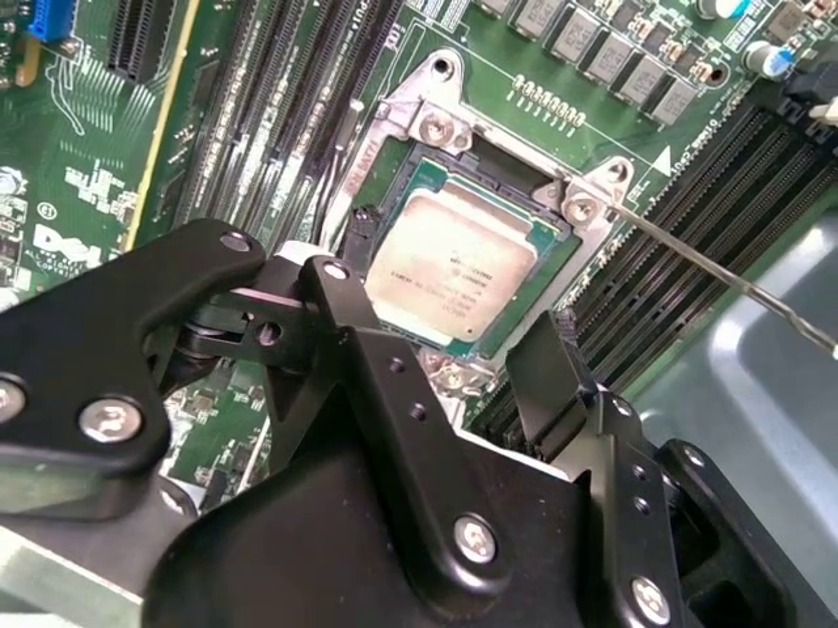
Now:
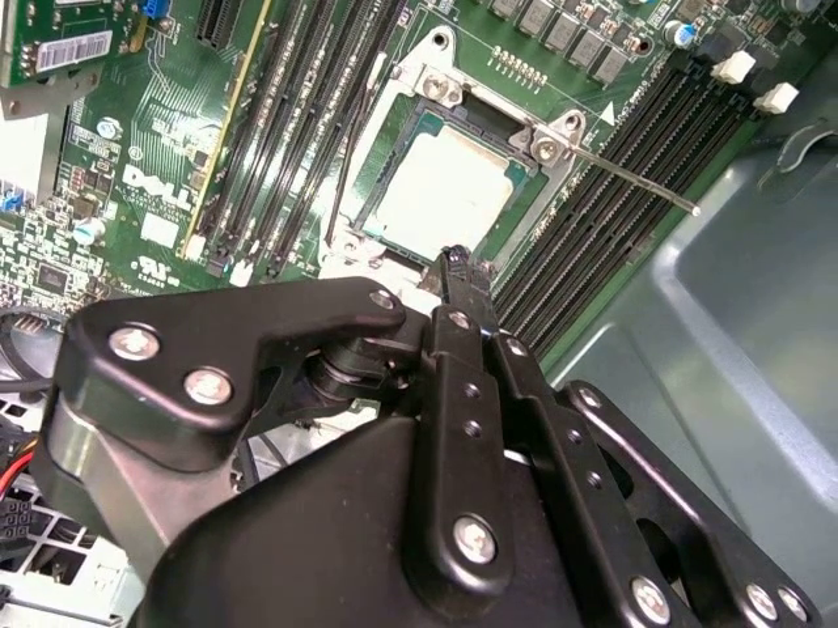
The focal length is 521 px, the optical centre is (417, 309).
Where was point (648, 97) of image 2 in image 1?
[720, 141]
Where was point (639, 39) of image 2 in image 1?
[711, 66]
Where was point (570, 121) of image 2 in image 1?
[613, 170]
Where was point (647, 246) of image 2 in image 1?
[703, 320]
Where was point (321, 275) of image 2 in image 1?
hidden
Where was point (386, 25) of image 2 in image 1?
[370, 48]
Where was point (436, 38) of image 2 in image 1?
[438, 65]
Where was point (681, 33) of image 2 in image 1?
[774, 59]
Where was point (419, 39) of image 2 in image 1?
[415, 66]
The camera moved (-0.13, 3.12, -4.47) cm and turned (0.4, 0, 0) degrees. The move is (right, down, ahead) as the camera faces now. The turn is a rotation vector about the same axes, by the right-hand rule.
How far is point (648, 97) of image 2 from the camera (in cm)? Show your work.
Same point in image 1: (720, 141)
Lens distortion: small
Without the rotation = (720, 141) rotated by (-0.4, 0, 0) degrees = (719, 145)
Disparity in x = 719 − 648 = 71 px
Pixels from centre = 719 − 417 = 302 px
Depth = (focal length × move right − pixels from centre × move ahead) / disparity = (521 × (-0.13) − 302 × (-4.47)) / 71 = (-67.73 − (-1349.94)) / 71 = 1282.21 / 71 = 18.1 cm
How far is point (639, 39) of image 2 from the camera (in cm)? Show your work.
Same point in image 1: (711, 66)
Lens distortion: small
Without the rotation = (711, 66) rotated by (-0.4, 0, 0) degrees = (710, 70)
Disparity in x = 710 − 639 = 71 px
Pixels from centre = 710 − 417 = 293 px
Depth = (focal length × move right − pixels from centre × move ahead) / disparity = (521 × (-0.13) − 293 × (-4.47)) / 71 = (-67.73 − (-1309.71)) / 71 = 1241.98 / 71 = 17.5 cm
